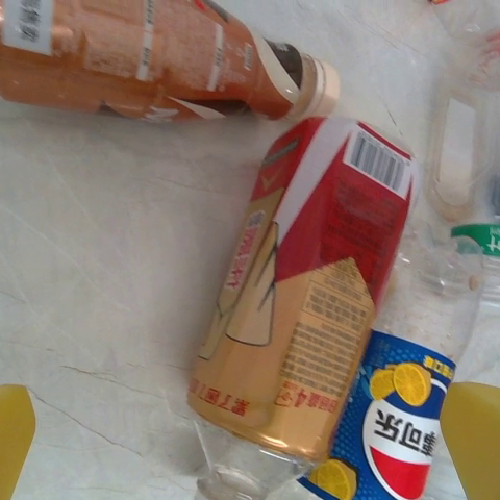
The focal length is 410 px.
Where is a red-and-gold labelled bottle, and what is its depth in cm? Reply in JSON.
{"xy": [313, 281], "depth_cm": 15.6}
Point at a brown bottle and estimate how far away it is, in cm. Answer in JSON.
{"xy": [135, 52], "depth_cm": 14.7}
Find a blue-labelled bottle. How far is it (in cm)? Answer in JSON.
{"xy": [406, 427], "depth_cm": 17.3}
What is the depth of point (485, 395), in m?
0.081
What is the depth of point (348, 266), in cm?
16.2
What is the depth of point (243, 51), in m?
0.174
